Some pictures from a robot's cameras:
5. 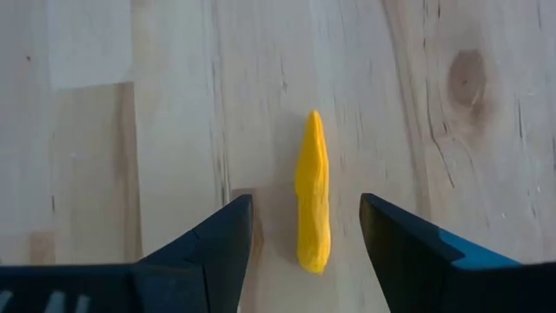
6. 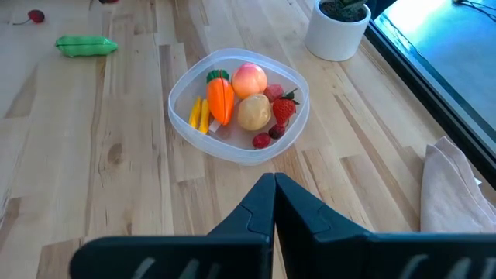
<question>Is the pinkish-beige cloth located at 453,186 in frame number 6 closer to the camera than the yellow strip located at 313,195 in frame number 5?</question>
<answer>No.</answer>
